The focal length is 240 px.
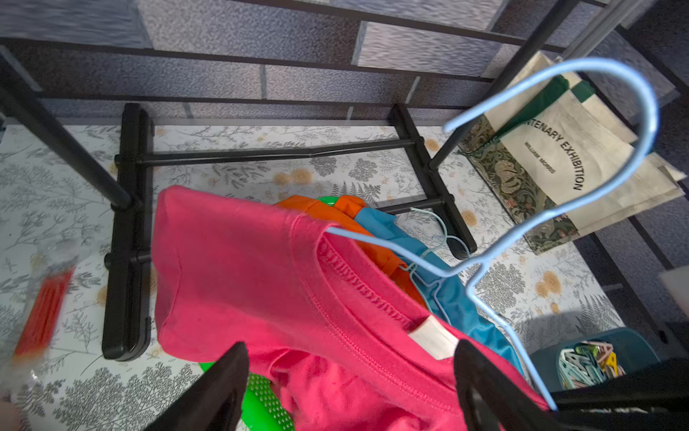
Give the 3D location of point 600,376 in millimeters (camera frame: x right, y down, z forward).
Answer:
(461, 278, 440)

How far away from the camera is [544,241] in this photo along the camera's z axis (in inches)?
21.71

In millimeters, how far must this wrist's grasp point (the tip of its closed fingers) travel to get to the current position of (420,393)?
108

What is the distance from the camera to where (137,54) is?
39.5 centimetres

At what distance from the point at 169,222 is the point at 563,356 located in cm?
63.7

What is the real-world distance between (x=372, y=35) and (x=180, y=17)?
12.76 inches

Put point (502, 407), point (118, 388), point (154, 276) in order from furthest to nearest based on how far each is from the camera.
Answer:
point (154, 276)
point (118, 388)
point (502, 407)

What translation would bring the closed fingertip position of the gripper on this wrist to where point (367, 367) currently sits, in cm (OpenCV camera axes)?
(1.4, 5.1, 7.6)

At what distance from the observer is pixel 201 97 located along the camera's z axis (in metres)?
0.483

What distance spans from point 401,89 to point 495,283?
1.531 feet

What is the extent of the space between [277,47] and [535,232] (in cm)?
66.3

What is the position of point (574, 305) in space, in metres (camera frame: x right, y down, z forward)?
(0.489, 0.185, 0.523)

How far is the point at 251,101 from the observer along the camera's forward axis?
51.7 centimetres

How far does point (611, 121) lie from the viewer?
1.721 ft

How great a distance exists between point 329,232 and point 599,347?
2.062 feet

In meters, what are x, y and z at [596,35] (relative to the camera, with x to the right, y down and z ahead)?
(0.593, -0.399, 0.577)

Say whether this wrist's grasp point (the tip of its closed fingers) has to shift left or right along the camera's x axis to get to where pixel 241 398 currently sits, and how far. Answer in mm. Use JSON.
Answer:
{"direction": "left", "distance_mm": 40}

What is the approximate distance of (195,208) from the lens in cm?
17.4

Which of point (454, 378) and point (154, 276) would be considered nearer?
point (454, 378)

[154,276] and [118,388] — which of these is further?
[154,276]

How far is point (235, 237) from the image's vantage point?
17.1cm

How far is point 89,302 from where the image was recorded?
0.322 meters

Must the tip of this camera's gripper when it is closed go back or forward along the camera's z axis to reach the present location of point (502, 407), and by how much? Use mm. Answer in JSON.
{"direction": "back", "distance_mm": 31}

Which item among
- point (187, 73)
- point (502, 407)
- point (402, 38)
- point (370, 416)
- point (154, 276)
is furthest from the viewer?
point (402, 38)

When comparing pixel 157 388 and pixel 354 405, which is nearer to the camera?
pixel 354 405

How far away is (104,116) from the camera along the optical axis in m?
0.459

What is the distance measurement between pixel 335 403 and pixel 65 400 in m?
0.320
